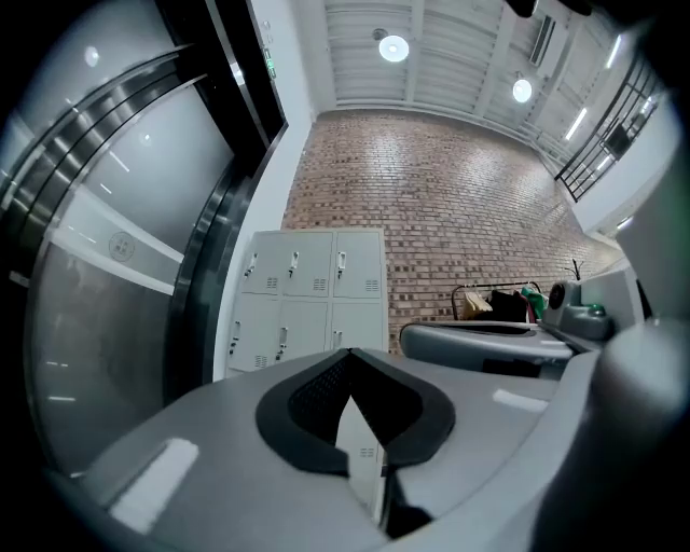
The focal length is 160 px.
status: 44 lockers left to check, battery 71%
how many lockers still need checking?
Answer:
44 lockers
depth of point (414,184)
Answer:
About 170.4 cm
please estimate depth for the lockers seen at (314,288)
Answer:
About 90.4 cm
Please verify whether the lens is less than 50 cm from point (230,312).
Answer:
No
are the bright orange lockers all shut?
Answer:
They look shut, but they're pale grey, not orange.
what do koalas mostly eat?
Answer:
Koalas mostly eat eucalyptus leaves.
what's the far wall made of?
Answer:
Brick
Compute the depth of point (302,198) in camera coordinates.
Answer:
About 171.9 cm
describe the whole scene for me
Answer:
A wide fisheye view of an indoor space with a brick wall, a white ceiling and hanging round lights. Pale grey lockers stand near a dark-framed glass door on the left, and a rack with clothes or bags is on the right. Smooth grey machine-like surfaces with a black V-shaped part fill the foreground.
